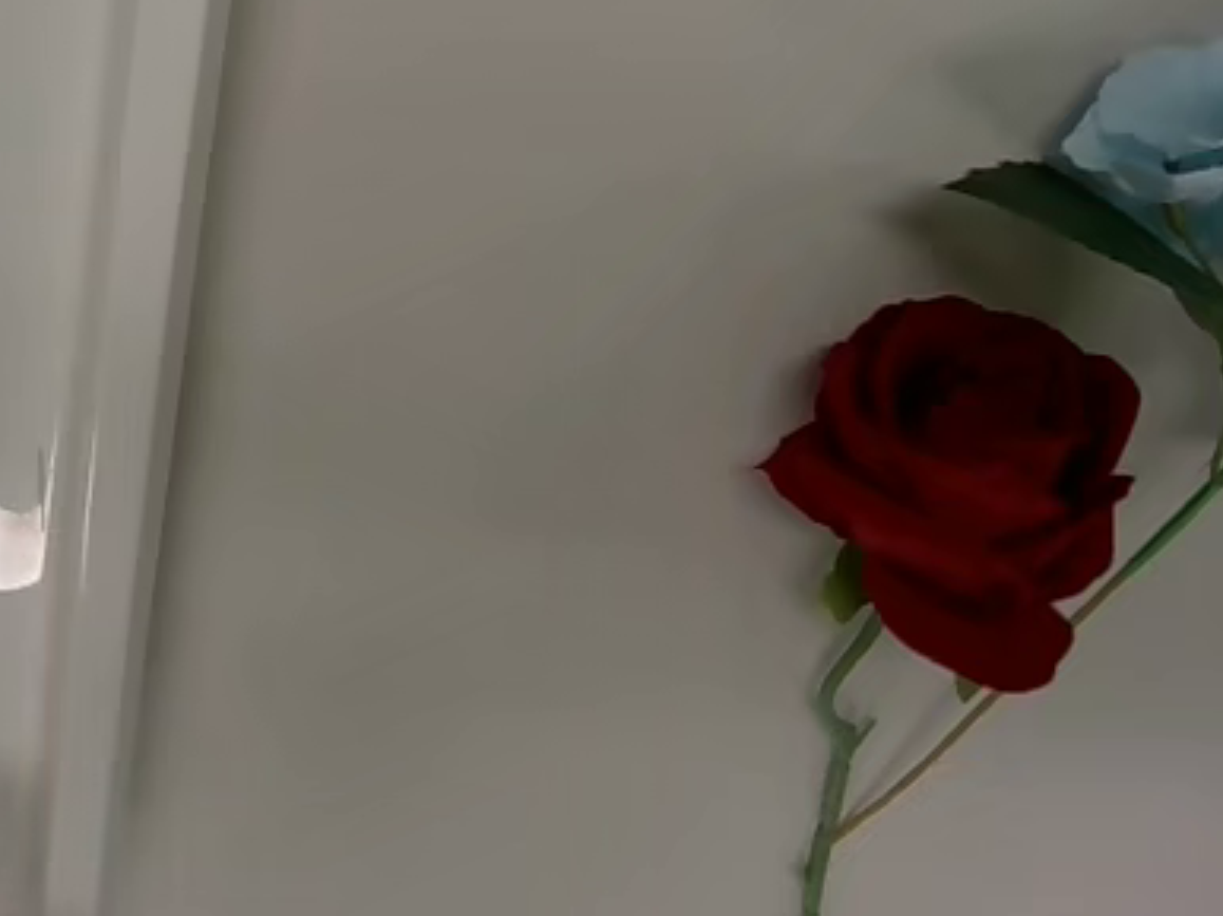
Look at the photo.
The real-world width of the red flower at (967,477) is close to 7.6 cm.
